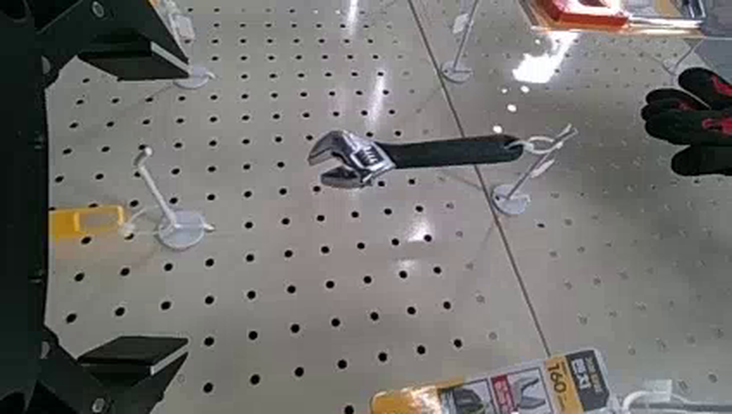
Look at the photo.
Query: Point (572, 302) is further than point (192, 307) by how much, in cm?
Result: 4.4 centimeters
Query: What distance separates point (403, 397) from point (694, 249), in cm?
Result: 34.5 centimeters
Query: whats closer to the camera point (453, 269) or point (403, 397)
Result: point (403, 397)
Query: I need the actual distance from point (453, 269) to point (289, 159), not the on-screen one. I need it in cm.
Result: 17.2 centimeters
